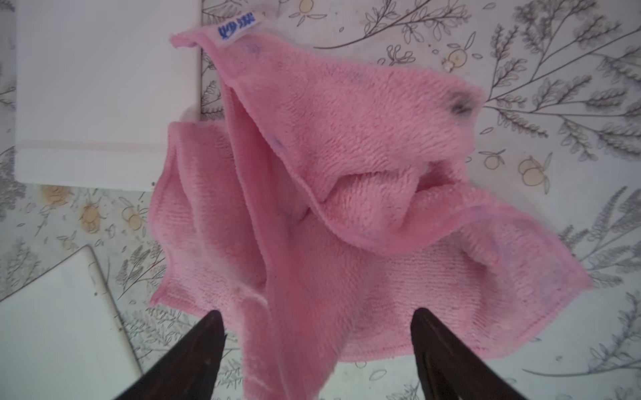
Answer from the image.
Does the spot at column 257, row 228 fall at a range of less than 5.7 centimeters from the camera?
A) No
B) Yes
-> A) No
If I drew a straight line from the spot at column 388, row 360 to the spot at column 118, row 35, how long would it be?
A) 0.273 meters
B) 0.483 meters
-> A) 0.273 meters
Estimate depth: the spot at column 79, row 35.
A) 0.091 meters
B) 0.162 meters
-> B) 0.162 meters
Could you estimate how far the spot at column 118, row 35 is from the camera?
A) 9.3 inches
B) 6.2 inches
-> B) 6.2 inches
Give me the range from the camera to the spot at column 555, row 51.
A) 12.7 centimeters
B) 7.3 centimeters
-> A) 12.7 centimeters
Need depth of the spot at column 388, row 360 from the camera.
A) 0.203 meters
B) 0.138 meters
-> B) 0.138 meters
